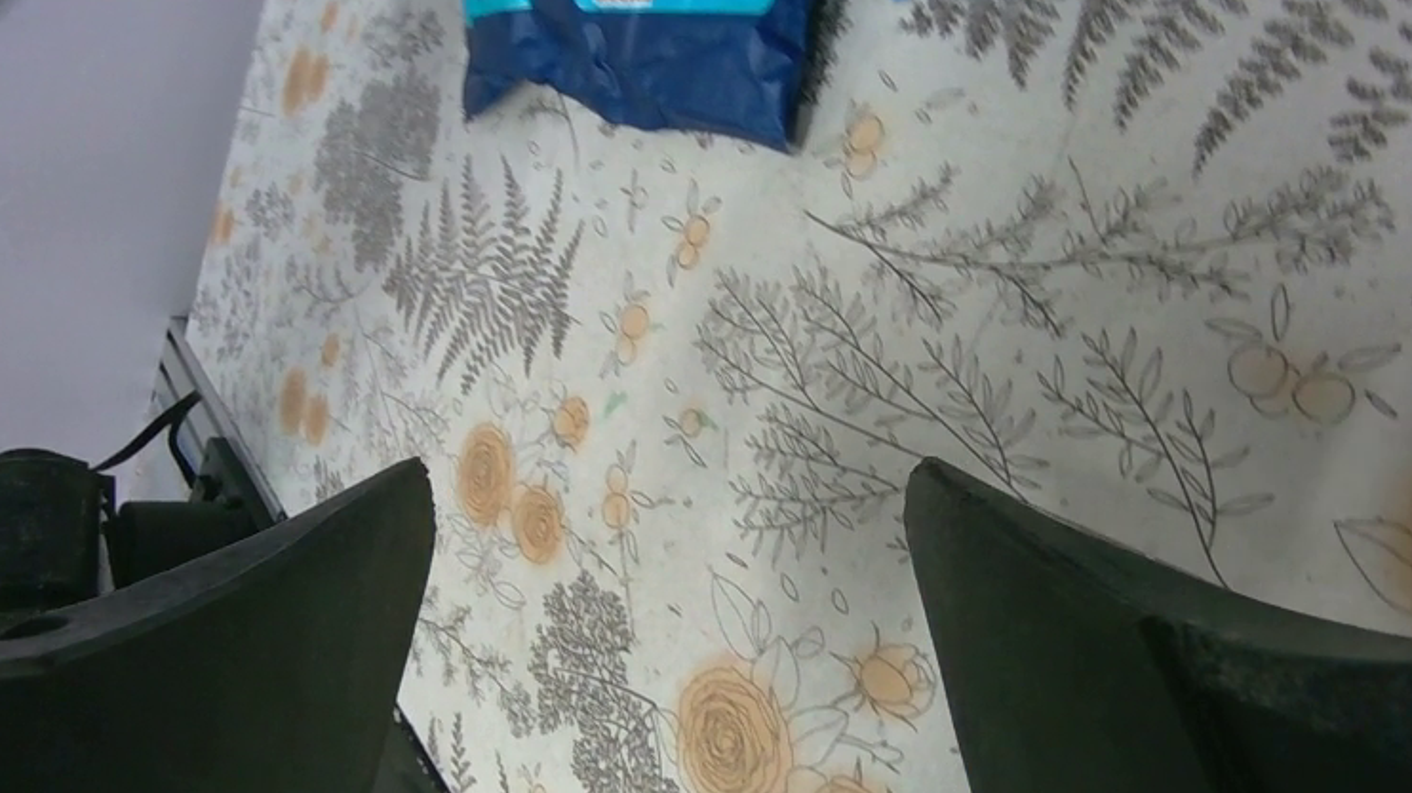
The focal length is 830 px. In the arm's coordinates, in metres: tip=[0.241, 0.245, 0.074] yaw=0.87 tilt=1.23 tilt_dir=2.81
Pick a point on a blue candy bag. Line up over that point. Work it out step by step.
Blue candy bag: at (632, 6)
Spot straight below the gripper: (879, 492)
Offset right in the picture: about -0.052 m
Offset up in the picture: about 0.141 m
Picture right, in the arm's axes = (cos(yaw), sin(yaw)) = (cos(0.87), sin(0.87)) = (0.645, 0.764)
Picture up, in the arm's axes = (-sin(yaw), cos(yaw)) = (-0.764, 0.645)
Move = offset right * picture right + offset up * picture up = -0.052 * (0.645, 0.764) + 0.141 * (-0.764, 0.645) = (-0.141, 0.051) m
Target = tip + move = (0.241, 0.245) + (-0.141, 0.051) = (0.100, 0.296) m
Length of the move = sqrt((-0.141)^2 + 0.051^2) = 0.150 m
Lined up to begin with (within 0.02 m)? 0.150 >= 0.02, so no
